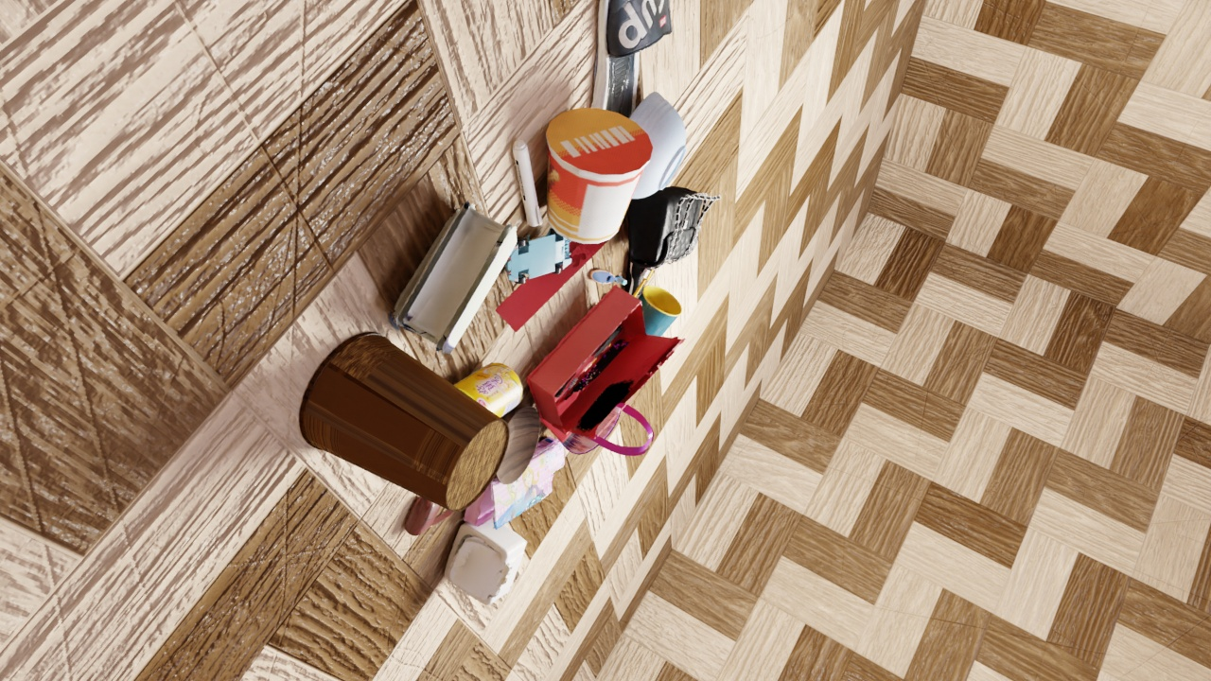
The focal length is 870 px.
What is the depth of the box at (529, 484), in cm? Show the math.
Opposite edges: (470, 524), (563, 445)
Actual size ≈ 19.2 cm
Size in pixels = √((563 - 470)² + (524 - 445)²) = 122 px
Depth = focal length × actual size / size in pixels = 870 × 19.2 / 122 = 136.9 cm
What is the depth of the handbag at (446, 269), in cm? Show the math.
Opposite edges: (491, 218), (419, 335)
Actual size ≈ 14.8 cm
Size in pixels = √((491 - 419)² + (335 - 218)²) = 137 px
Depth = focal length × actual size / size in pixels = 870 × 14.8 / 137 = 94.0 cm
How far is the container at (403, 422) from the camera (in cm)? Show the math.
Opposite edges: (313, 375), (500, 462)
Actual size ≈ 20.5 cm
Size in pixels = √((500 - 313)² + (462 - 375)²) = 206 px
Depth = focal length × actual size / size in pixels = 870 × 20.5 / 206 = 86.6 cm
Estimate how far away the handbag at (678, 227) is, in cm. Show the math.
Opposite edges: (631, 201), (717, 201)
Actual size ≈ 13.6 cm
Size in pixels = 717 - 631 = 86 px
Depth = focal length × actual size / size in pixels = 870 × 13.6 / 86 = 137.6 cm
